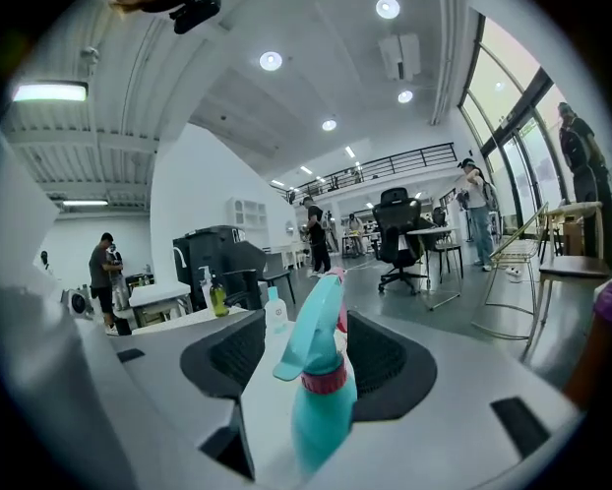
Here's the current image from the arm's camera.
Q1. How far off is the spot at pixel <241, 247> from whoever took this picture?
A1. About 1.36 metres.

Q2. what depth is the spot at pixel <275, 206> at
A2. About 4.07 metres from the camera.

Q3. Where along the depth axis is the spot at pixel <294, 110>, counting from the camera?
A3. Around 4.19 metres.

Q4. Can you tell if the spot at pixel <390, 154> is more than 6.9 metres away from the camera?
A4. No.

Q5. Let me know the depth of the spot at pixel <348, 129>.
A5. The camera is 4.86 metres from the spot at pixel <348, 129>.

